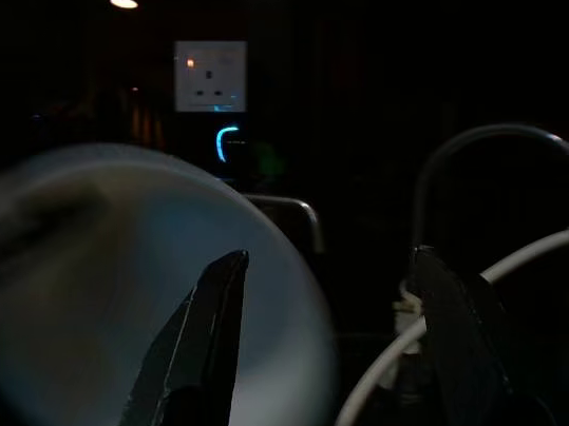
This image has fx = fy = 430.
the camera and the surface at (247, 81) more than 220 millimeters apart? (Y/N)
Y
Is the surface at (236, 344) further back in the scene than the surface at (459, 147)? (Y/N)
N
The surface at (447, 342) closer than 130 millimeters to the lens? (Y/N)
Y
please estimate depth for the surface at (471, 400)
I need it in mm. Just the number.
73
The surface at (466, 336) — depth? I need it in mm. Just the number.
76
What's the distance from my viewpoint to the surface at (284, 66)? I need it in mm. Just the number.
490
